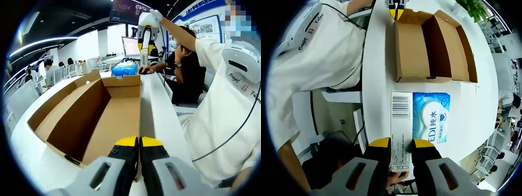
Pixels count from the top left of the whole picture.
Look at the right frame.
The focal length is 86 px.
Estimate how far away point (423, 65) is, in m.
0.290
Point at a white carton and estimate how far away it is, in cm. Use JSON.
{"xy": [401, 122], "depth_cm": 10.3}
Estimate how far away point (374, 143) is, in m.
0.088
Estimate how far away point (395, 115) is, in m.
0.104
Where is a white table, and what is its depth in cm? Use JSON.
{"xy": [379, 98], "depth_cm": 27.5}
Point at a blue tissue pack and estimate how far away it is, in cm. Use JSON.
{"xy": [432, 116], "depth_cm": 17.3}
